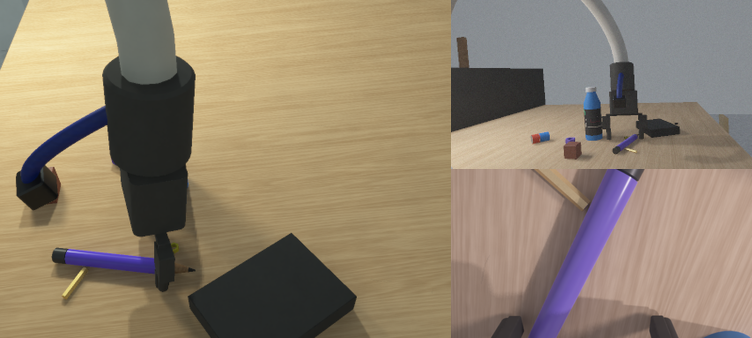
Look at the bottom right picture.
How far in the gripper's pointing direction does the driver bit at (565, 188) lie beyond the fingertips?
0.9cm
